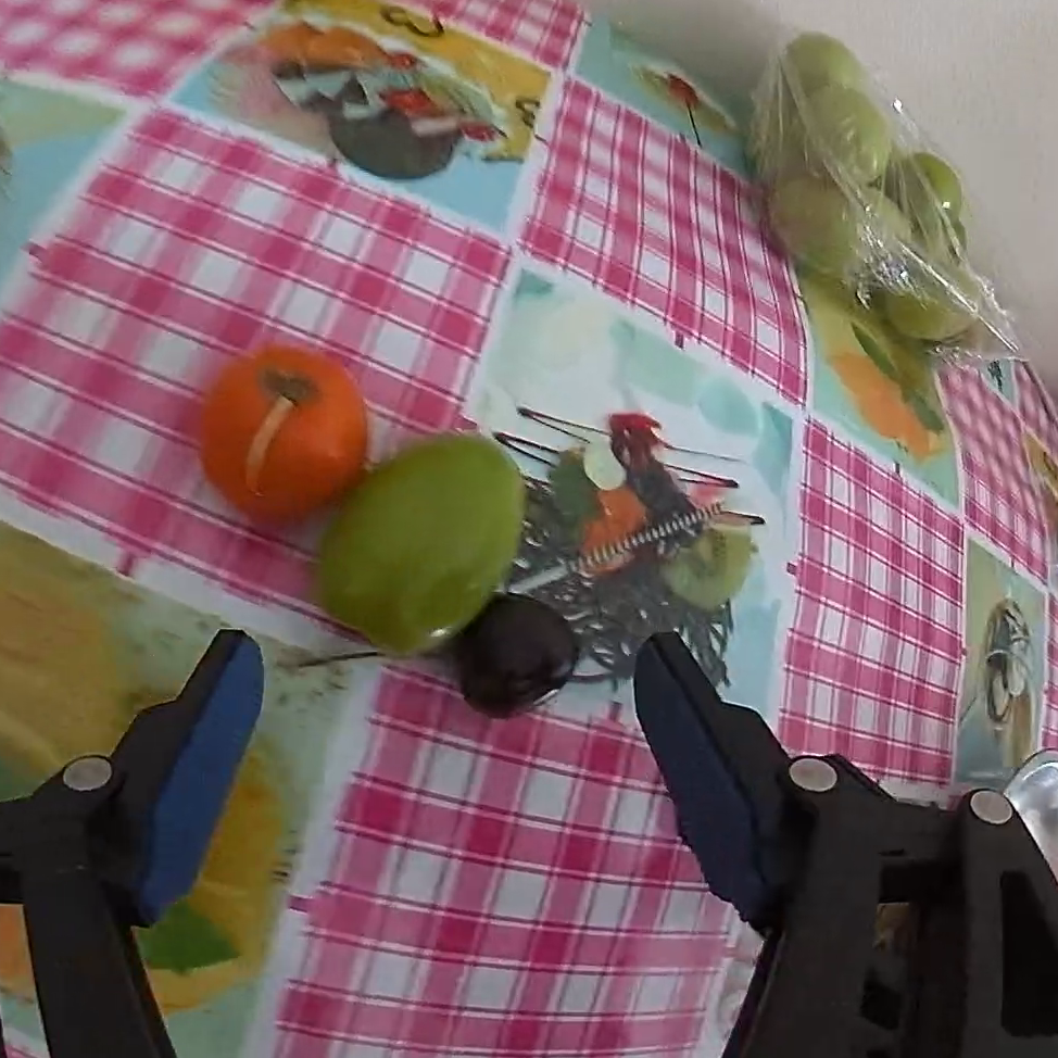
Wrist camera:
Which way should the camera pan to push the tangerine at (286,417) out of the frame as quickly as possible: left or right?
Right.
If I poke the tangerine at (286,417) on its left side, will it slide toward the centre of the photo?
Yes.
